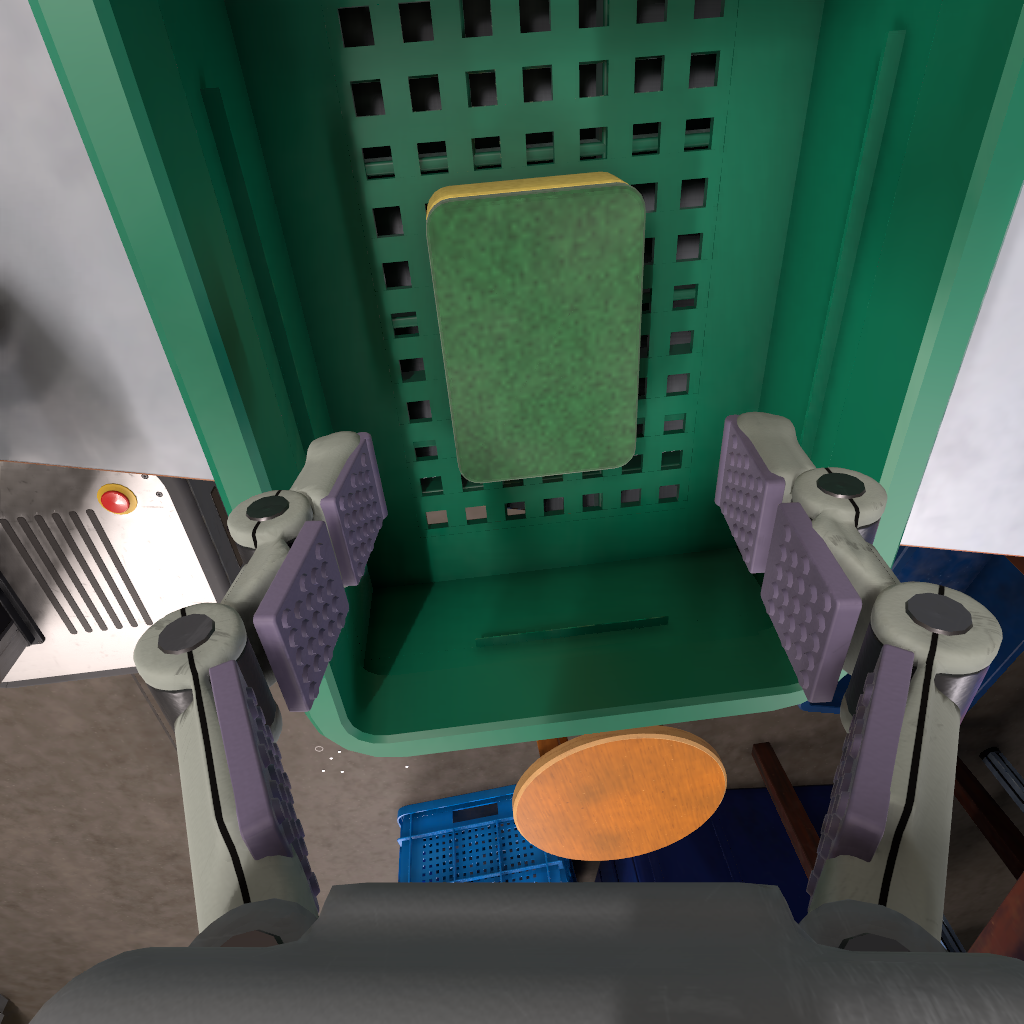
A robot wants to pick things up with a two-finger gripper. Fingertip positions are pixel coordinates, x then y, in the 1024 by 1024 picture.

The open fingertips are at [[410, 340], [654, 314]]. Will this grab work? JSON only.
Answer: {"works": true}

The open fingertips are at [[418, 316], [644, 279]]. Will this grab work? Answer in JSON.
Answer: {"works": true}

